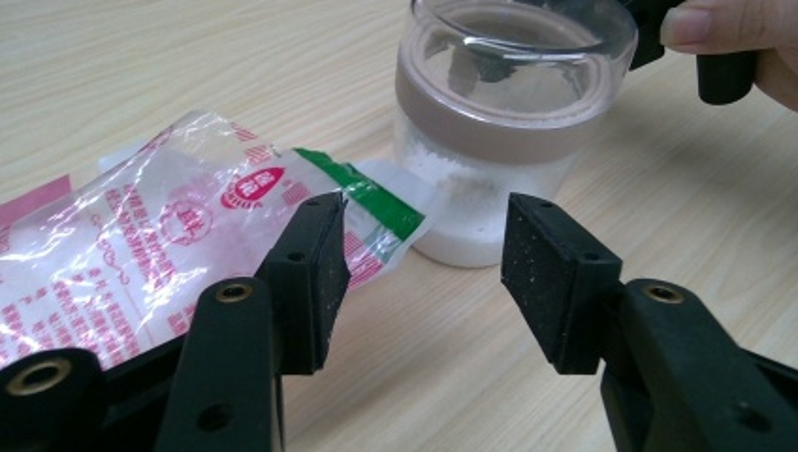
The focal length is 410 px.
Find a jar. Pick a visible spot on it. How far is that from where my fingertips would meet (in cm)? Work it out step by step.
Where the fingertips would meet: pixel (435, 233), depth ≈ 11.2 cm
Jar: pixel (499, 142), depth ≈ 14.1 cm
Ahead = object depth − fingertip depth = 14.1 − 11.2 = 2.9 cm
Right of the fingertips ≈ 2.5 cm
Down from the fingertips ≈ -3.1 cm
Distance = √(ahead² + right² + down²) = √(2.9² + 2.5² + (-3.1)²) = 4.9 cm
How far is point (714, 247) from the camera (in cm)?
21.8
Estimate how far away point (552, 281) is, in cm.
8.3
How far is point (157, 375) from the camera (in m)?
0.067
